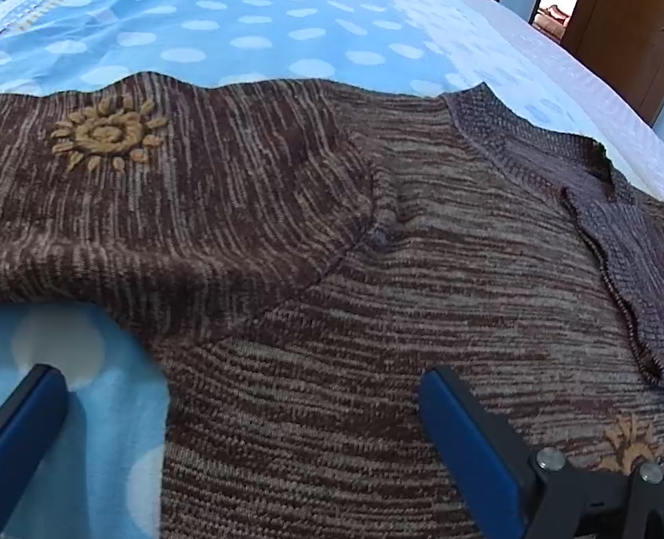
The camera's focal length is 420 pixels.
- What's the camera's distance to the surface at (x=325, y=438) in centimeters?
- approx. 10.2 centimetres
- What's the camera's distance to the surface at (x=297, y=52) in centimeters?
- approx. 28.0 centimetres
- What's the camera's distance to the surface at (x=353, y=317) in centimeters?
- approx. 13.0 centimetres
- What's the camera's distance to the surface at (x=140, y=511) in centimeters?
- approx. 8.2 centimetres
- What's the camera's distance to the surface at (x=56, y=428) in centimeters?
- approx. 8.5 centimetres
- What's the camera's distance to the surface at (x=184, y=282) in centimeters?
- approx. 11.3 centimetres
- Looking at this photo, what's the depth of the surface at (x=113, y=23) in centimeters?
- approx. 26.2 centimetres
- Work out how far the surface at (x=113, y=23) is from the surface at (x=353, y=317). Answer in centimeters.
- approx. 30.6 centimetres
